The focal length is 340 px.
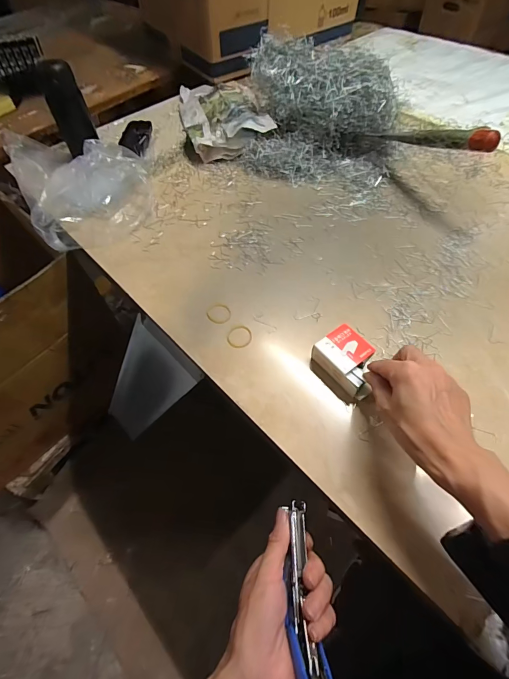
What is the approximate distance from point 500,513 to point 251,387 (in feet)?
0.839

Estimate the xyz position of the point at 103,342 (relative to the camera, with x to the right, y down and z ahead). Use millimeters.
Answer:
(-350, 6, 798)

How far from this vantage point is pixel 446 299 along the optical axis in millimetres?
473

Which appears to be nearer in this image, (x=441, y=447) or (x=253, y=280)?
(x=441, y=447)

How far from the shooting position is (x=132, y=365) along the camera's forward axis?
1.643 ft

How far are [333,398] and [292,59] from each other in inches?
25.18

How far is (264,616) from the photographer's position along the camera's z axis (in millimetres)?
262

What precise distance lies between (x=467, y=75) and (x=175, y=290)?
91.6cm

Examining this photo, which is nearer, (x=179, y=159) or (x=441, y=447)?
(x=441, y=447)

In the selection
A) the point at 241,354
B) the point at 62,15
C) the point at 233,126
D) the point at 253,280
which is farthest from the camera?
the point at 62,15

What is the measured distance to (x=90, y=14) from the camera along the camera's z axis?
44.41 inches

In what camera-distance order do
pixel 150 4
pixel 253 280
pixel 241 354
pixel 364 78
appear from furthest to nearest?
1. pixel 150 4
2. pixel 364 78
3. pixel 253 280
4. pixel 241 354

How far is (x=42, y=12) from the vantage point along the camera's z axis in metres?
1.118

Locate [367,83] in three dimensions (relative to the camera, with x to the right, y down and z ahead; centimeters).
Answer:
(19.2, -43.5, 58.7)

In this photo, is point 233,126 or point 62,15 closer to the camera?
point 233,126

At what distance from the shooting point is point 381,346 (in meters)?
0.438

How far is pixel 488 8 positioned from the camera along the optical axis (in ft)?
4.977

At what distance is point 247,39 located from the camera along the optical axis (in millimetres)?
822

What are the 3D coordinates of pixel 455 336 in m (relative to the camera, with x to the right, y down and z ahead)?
(0.256, -0.004, 0.440)

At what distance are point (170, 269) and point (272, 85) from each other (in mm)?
430

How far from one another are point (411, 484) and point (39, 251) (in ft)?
3.274

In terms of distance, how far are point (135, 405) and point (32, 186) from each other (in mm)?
453

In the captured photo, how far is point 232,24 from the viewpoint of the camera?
30.85 inches
